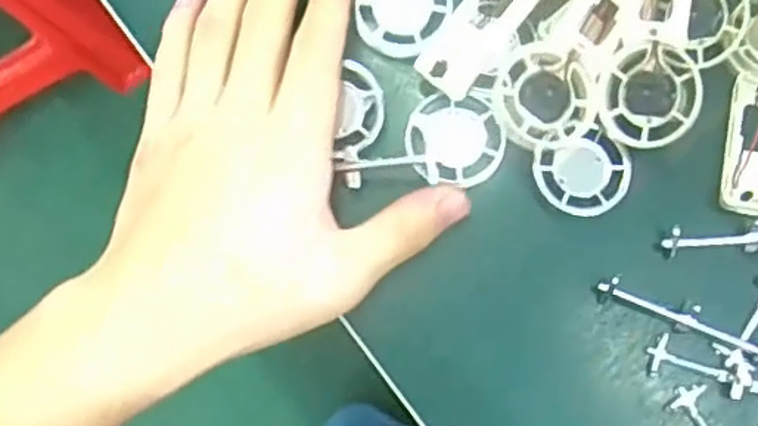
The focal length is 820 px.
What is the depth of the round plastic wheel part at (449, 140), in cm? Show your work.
Opposite edges: (404, 140), (506, 140)
Physical size ~ 4.0 cm
Size in the image = 506 - 404 = 102 px
Depth = focal length * physical size / size in the image = 820 * 4.0 / 102 = 32.2 cm
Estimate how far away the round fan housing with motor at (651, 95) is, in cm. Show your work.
Opposite edges: (650, 40), (650, 149)
Physical size ~ 4.2 cm
Size in the image = 149 - 40 = 109 px
Depth = focal length * physical size / size in the image = 820 * 4.2 / 109 = 31.6 cm
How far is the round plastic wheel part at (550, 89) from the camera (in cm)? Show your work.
Opposite edges: (532, 42), (532, 149)
Physical size ~ 4.2 cm
Size in the image = 149 - 42 = 107 px
Depth = focal length * physical size / size in the image = 820 * 4.2 / 107 = 32.2 cm
